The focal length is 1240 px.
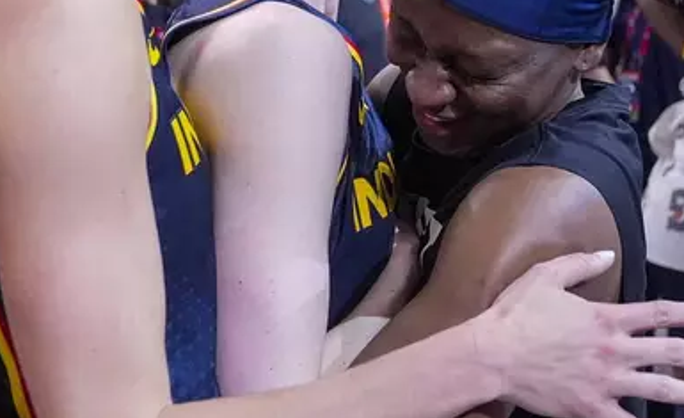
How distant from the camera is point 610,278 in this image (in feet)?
3.92

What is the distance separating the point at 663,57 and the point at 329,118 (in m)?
3.23

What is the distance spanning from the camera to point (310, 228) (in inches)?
44.2

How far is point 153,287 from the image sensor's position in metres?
0.95

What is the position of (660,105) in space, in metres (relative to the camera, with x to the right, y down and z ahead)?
(1.07, -0.35, 4.21)

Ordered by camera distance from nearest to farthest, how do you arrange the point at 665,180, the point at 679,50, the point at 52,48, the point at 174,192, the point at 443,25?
1. the point at 52,48
2. the point at 174,192
3. the point at 443,25
4. the point at 665,180
5. the point at 679,50

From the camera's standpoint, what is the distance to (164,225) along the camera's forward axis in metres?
1.07

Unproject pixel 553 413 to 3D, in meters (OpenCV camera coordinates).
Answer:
(0.18, 0.18, 1.09)

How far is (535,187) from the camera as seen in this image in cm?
116

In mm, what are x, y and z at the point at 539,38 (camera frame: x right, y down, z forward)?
(200, -173, 1265)

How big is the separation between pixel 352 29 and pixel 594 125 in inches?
70.6

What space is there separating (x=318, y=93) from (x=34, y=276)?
0.34m

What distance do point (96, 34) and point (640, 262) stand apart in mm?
621

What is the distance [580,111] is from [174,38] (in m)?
0.43

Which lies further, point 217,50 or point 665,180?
point 665,180

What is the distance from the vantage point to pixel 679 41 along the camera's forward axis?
3684 millimetres

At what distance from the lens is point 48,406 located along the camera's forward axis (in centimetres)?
94

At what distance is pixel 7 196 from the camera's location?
3.01ft

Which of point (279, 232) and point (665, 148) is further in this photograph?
point (665, 148)

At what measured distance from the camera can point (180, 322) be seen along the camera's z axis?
3.63ft

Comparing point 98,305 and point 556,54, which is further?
point 556,54

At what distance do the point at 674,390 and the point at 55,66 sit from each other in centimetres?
60

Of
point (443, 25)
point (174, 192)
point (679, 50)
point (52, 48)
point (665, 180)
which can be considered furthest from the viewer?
point (679, 50)
